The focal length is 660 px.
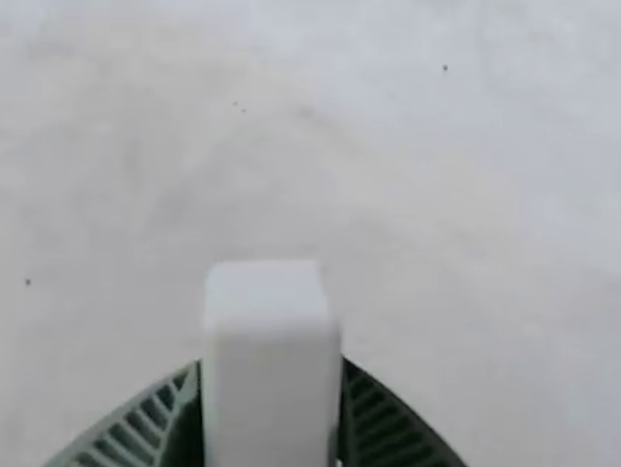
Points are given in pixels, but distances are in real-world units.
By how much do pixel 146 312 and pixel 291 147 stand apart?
0.049 meters

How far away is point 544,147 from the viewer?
141 millimetres

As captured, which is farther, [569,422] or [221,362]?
[569,422]

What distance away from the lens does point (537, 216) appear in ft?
0.468

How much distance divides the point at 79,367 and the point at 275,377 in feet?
0.202

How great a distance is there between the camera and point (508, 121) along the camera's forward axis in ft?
0.461

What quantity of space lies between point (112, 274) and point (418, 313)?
68 millimetres

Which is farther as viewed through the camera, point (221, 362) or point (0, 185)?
point (0, 185)

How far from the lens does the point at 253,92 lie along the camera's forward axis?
0.140m

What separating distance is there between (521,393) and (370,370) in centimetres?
3.2

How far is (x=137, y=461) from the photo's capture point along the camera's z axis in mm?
100

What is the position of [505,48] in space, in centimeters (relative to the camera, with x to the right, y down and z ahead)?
(3.8, -3.7, 13.9)

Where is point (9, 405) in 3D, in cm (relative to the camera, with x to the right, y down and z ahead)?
(-7.1, 4.1, 14.9)

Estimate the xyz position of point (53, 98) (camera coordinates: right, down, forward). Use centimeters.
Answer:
(-5.6, -3.0, 14.0)

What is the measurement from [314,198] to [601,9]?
0.216 ft

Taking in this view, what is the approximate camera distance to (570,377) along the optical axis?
14.6cm

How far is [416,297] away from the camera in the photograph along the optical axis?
0.475ft

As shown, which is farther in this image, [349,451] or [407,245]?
[407,245]

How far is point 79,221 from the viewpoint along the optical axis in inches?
5.65

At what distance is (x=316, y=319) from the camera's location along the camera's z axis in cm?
10.8

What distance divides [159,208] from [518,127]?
0.076 metres
